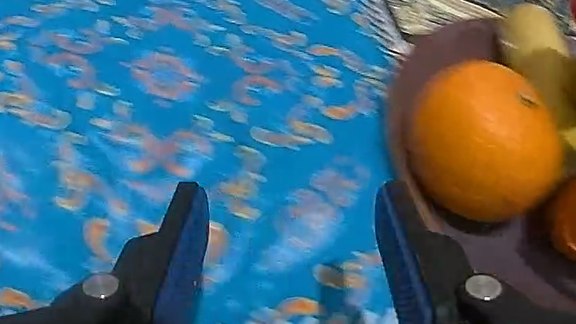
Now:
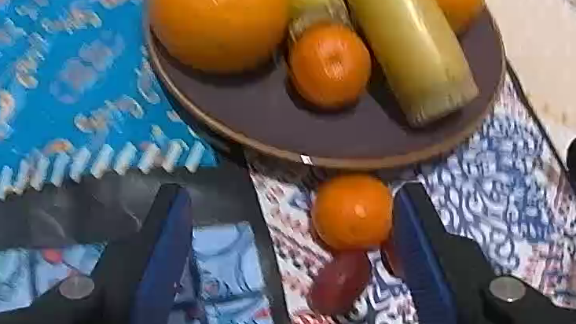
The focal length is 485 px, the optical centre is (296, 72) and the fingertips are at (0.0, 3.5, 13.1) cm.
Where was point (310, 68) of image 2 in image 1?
out of view
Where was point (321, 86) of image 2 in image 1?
out of view
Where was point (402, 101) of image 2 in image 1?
out of view
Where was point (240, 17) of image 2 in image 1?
[529, 169]
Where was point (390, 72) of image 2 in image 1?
out of view
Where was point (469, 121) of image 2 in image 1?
out of view
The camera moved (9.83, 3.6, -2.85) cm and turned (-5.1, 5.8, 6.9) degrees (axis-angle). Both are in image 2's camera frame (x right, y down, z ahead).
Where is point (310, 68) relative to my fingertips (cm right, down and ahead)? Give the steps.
Same point in image 1: out of view, so can't triangulate
Depth ≈ 21.3 cm
Right of the camera = (x - centre x) × depth / focal length = (310 - 296) × 21.3 / 485 = 0.6 cm
Down from the camera = (y - centre y) × depth / focal length = (68 - 72) × 21.3 / 485 = -0.2 cm
From the fingertips = (right, down, depth) - fingertips = (0.6, -0.2, 21.3) - (0.0, 3.5, 13.1) = (0.6, -3.7, 8.2) cm
Between the fingers? no
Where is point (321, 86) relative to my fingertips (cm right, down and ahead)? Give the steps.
Same point in image 1: out of view, so can't triangulate
Depth ≈ 21.3 cm
Right of the camera = (x - centre x) × depth / focal length = (321 - 296) × 21.3 / 485 = 1.1 cm
Down from the camera = (y - centre y) × depth / focal length = (86 - 72) × 21.3 / 485 = 0.6 cm
From the fingertips = (right, down, depth) - fingertips = (1.1, 0.6, 21.3) - (0.0, 3.5, 13.1) = (1.1, -2.9, 8.2) cm
Between the fingers? no
